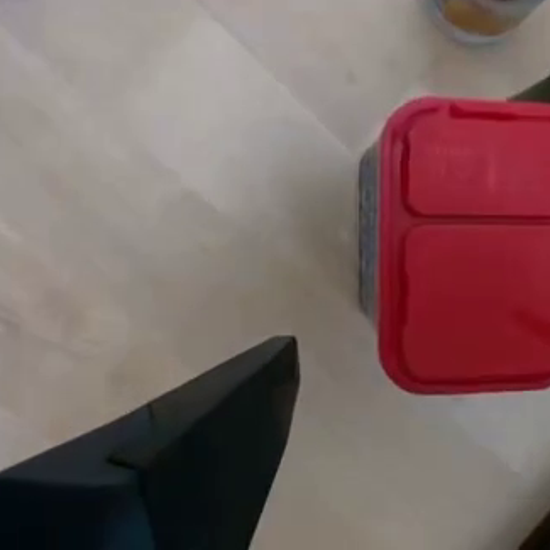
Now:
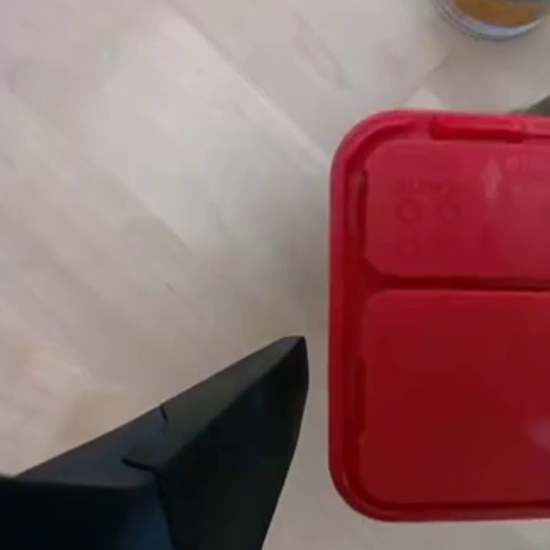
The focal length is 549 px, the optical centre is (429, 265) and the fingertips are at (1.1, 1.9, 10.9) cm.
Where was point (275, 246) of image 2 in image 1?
[293, 211]
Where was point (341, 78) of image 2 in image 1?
[349, 74]
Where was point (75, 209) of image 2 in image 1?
[122, 182]
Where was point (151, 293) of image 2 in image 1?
[187, 253]
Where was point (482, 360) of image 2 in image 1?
[490, 273]
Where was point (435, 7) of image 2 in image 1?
[429, 18]
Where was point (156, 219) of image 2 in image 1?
[192, 190]
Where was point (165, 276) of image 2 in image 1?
[198, 238]
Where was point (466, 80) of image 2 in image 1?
[451, 77]
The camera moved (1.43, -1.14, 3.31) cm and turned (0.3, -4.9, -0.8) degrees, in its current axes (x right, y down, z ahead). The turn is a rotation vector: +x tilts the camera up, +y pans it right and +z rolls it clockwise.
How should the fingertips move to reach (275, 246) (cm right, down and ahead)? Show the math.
Match in image 1: (293, 211)
Lens distortion: small
With the camera's turn undone = (293, 211) rotated by (-0.3, 4.9, 0.8) degrees = (343, 213)
Parallax in x = 343 - 275 = 68 px
Pixels from centre = 343 - 429 = -86 px
Depth = (focal length · move right - pixels from centre · move ahead) / parallax = (549 · 1.43 - (-86) · 3.31) / 68 = (785.07 - (-284.66)) / 68 = 1069.73 / 68 = 15.7 cm
Right of the camera = (x - centre x) · depth / focal length = (275 - 429) · 15.7 / 549 = -4.4 cm
Down from the camera = (y - centre y) · depth / focal length = (246 - 265) · 15.7 / 549 = -0.5 cm
Offset = (right, down, depth) - fingertips = (-4.4, -0.5, 15.7) - (1.1, 1.9, 10.9) = (-5.5, -2.4, 4.8) cm
Would the fingertips close on that exact spot? no
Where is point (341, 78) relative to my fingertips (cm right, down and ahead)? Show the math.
Match in image 1: (349, 74)
Lens distortion: small
With the camera's turn undone = (349, 74) rotated by (-0.3, 4.9, 0.8) degrees = (399, 78)
Parallax in x = 399 - 341 = 58 px
Pixels from centre = 399 - 429 = -30 px
Depth = (focal length · move right - pixels from centre · move ahead) / parallax = (549 · 1.43 - (-30) · 3.31) / 58 = (785.07 - (-99.3)) / 58 = 884.37 / 58 = 15.2 cm
Right of the camera = (x - centre x) · depth / focal length = (341 - 429) · 15.2 / 549 = -2.4 cm
Down from the camera = (y - centre y) · depth / focal length = (78 - 265) · 15.2 / 549 = -5.2 cm
Offset = (right, down, depth) - fingertips = (-2.4, -5.2, 15.2) - (1.1, 1.9, 10.9) = (-3.5, -7.1, 4.3) cm
Would the fingertips close on that exact spot? no
